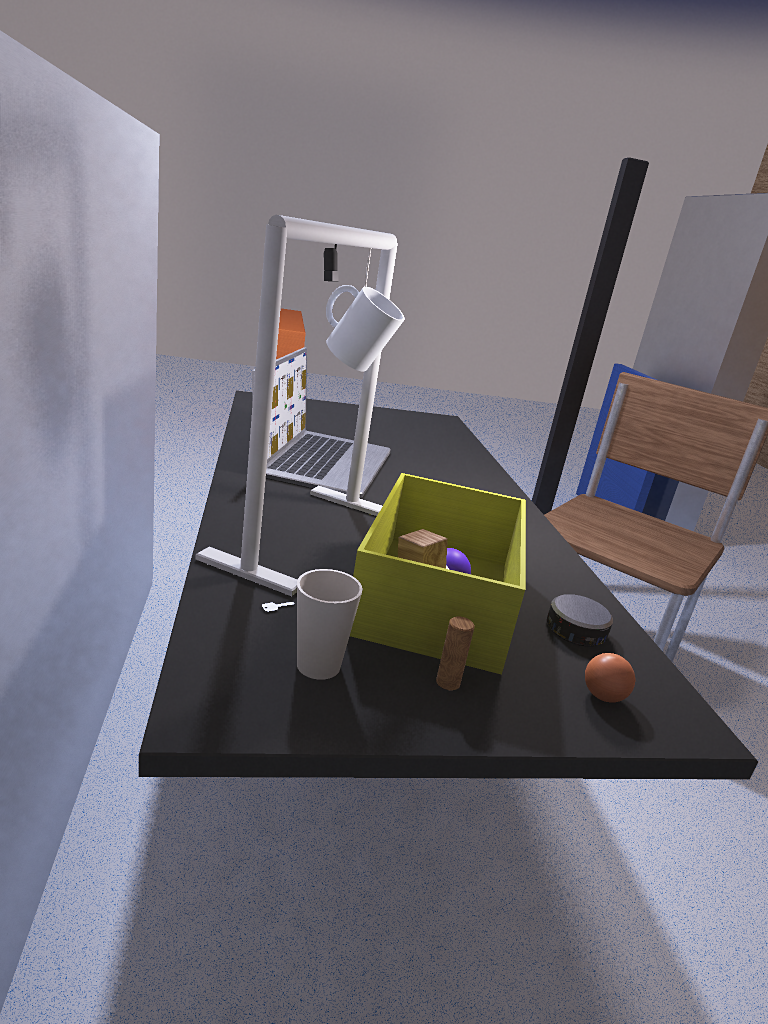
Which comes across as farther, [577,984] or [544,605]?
[577,984]

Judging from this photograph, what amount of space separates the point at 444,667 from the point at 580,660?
21.6cm

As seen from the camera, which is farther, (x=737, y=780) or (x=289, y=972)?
(x=737, y=780)

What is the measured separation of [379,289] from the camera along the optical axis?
3.391 feet

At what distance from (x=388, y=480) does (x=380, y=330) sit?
1.411 ft

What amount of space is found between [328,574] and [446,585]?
0.14 m

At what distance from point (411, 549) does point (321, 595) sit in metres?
0.13

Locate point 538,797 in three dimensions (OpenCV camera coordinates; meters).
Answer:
(0.353, 0.652, 1.475)

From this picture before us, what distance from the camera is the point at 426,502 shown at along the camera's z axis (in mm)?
1042

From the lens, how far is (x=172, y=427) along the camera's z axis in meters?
3.44

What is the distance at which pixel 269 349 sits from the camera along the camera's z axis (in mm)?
776

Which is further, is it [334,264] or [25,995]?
[25,995]

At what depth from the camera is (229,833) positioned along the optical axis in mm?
1267

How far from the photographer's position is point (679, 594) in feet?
5.11

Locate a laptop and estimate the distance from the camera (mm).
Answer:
(304, 447), 1413 mm

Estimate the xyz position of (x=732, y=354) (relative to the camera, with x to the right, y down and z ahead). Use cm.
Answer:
(141.5, -64.0, 262.5)

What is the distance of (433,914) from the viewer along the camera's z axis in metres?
1.18

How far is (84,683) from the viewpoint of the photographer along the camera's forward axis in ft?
4.17

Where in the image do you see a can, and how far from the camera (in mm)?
(579, 620), 866 mm
